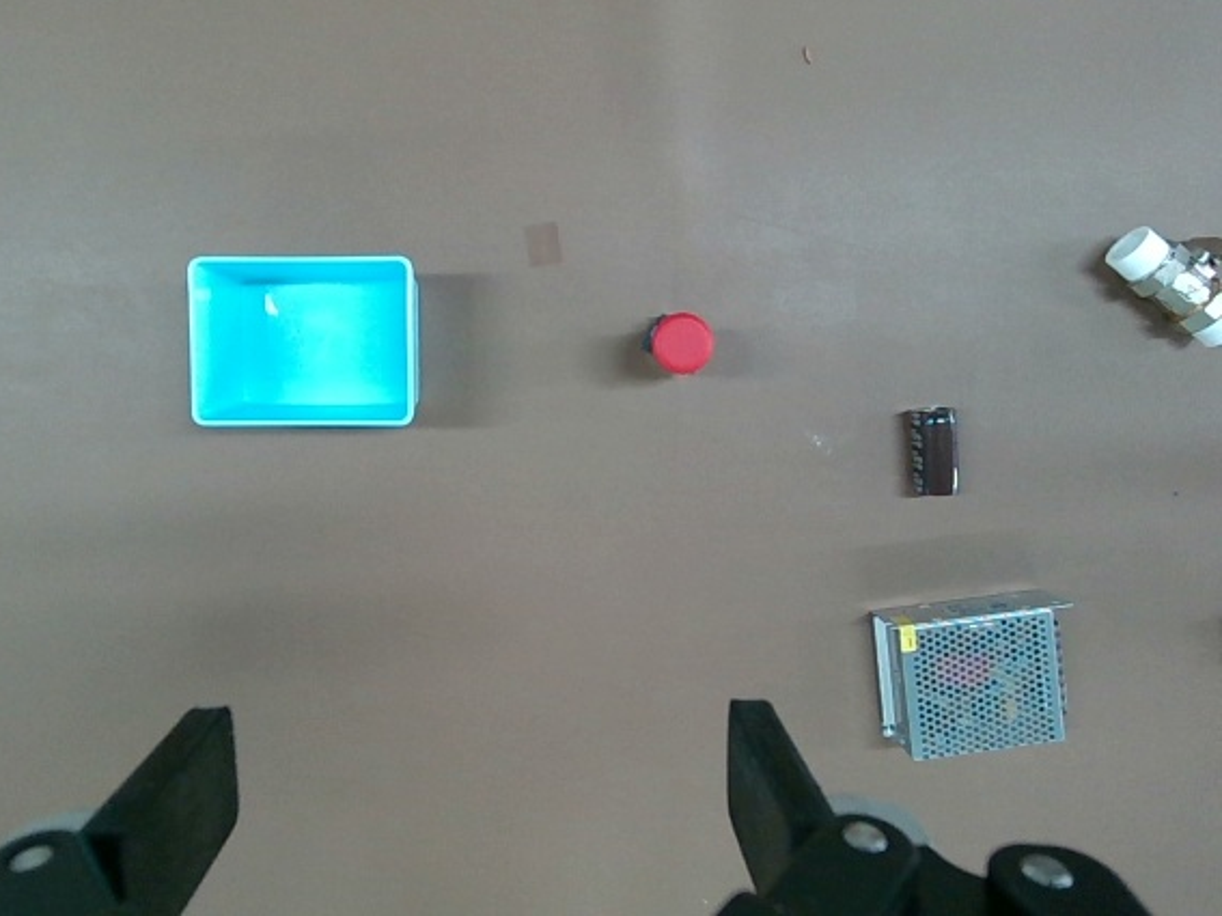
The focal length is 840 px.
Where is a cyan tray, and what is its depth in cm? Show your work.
Position in the image: (300, 419)
Edge pixels: (188, 341), (417, 341)
Size in the image = 417 - 188 = 229 px
Physical size ≈ 15.3 cm
Distance = focal length * physical size / size in the image = 840 * 15.3 / 229 = 56.1 cm
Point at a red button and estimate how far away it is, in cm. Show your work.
Position in the image: (682, 339)
Edge pixels: (657, 318), (704, 366)
Size in the image = sqrt((704 - 657)^2 + (366 - 318)^2) = 67 px
Physical size ≈ 4.2 cm
Distance = focal length * physical size / size in the image = 840 * 4.2 / 67 = 52.7 cm
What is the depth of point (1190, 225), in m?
0.598
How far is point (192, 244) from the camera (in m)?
0.601
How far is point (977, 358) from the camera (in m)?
0.606
